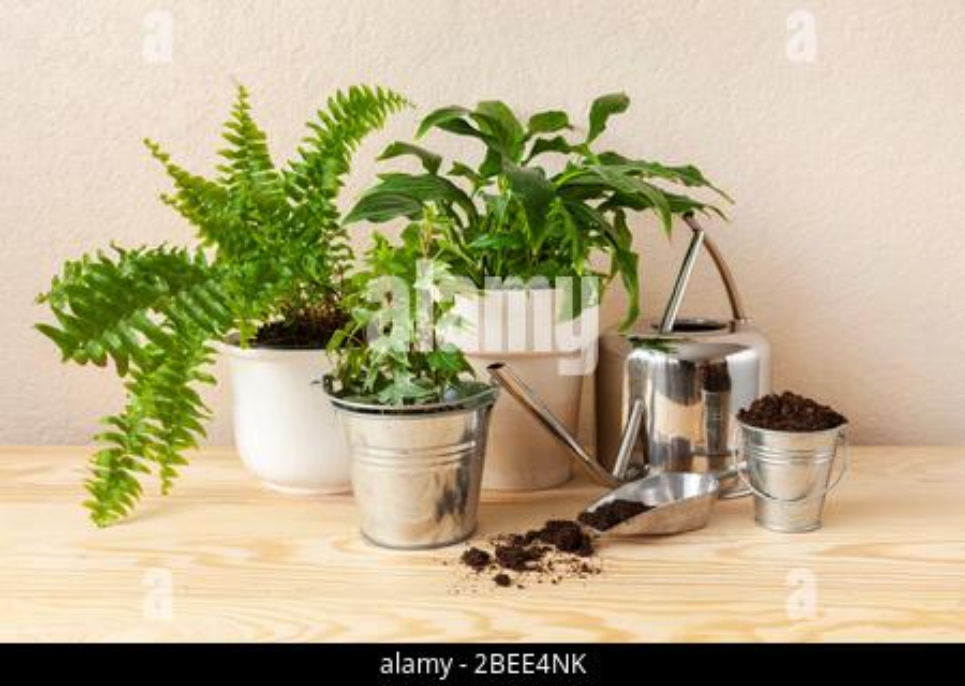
[request] Roughly how long would you say the white ceramic pot at <539, 369> is? Answer in inches. Leave out the unit.
[reply] 6.0
[request] I need the length of the pile of dark soil at <537, 556>. Answer in inches. Leave out the unit.
[reply] 3.5
[request] What's the end-to-end length of the green leafy houseplant at <213, 288>? Answer in inches. Leave out the unit.
[reply] 14.5
[request] Quick one: is the galvanized metal bucket at <417, 468> under 9 inches wide?
[reply] Yes
[request] Edge to edge, how wide is the metal watering can at <680, 380>? Answer in inches. Leave out the unit.
[reply] 4.7
